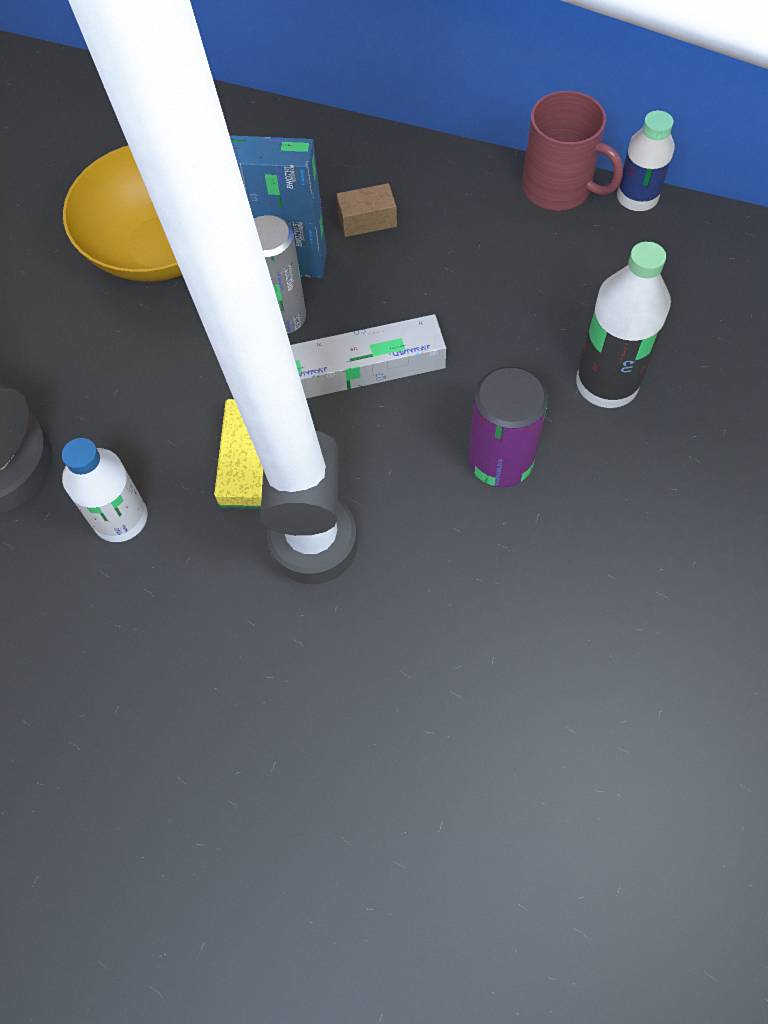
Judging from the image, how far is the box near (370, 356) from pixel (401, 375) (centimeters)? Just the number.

4.6

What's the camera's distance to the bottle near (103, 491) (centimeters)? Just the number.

86.2

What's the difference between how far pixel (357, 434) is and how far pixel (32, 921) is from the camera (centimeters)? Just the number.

19.6

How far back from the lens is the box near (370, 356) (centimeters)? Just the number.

98.8

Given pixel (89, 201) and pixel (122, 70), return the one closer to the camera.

pixel (122, 70)

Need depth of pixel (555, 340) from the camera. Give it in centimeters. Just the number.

103.6

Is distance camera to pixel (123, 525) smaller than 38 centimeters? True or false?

false

